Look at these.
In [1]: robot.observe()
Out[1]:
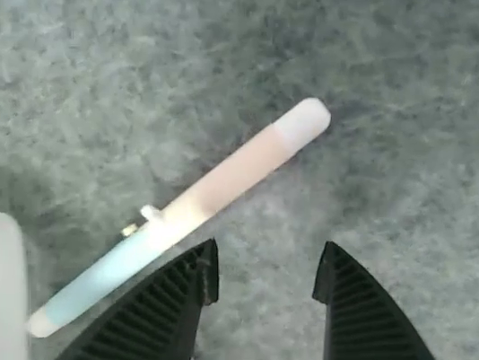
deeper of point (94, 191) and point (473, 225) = point (94, 191)
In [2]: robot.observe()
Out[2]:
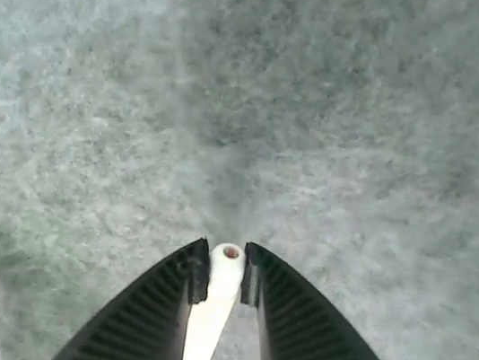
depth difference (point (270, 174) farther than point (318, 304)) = 5.1 cm
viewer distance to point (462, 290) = 15.7 cm
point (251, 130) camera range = 14.8 cm
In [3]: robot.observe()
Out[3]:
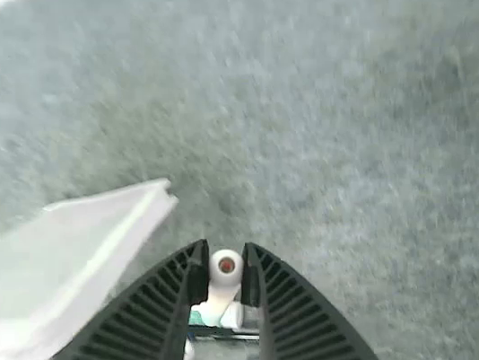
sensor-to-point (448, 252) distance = 28.1 cm
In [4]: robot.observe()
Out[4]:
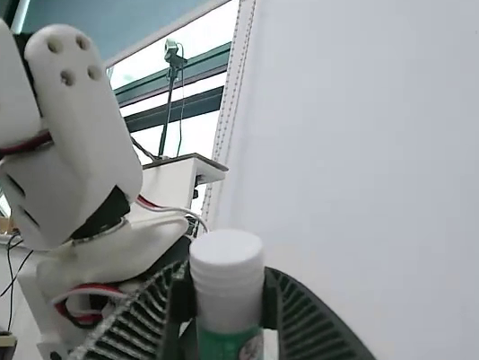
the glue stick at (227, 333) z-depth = 11.6 cm
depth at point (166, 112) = 120.0 cm
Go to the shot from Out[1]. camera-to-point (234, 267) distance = 14.3 cm
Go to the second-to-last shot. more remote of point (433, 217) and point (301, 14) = point (301, 14)
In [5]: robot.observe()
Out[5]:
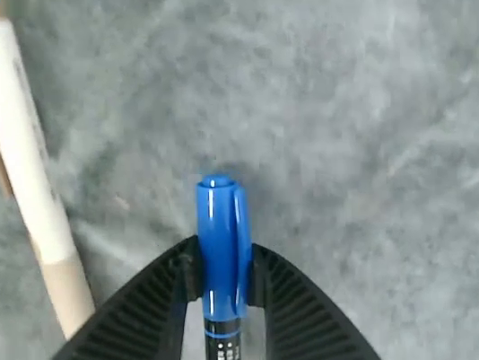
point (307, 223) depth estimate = 12.0 cm
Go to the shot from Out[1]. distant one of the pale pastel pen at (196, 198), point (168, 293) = the pale pastel pen at (196, 198)
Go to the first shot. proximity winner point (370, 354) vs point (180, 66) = point (370, 354)
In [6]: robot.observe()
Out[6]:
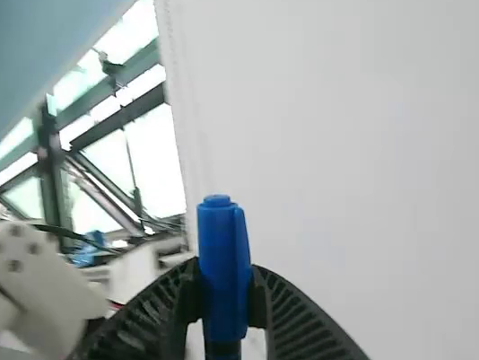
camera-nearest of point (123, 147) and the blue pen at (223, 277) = the blue pen at (223, 277)
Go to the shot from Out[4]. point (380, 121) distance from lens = 53.9 cm
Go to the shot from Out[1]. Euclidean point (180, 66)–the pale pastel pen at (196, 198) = 4.4 cm
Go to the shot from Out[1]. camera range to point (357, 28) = 11.9 cm
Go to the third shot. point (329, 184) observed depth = 31.6 cm
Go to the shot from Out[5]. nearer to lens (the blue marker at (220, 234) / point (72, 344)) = point (72, 344)
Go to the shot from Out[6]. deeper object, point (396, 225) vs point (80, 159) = point (80, 159)
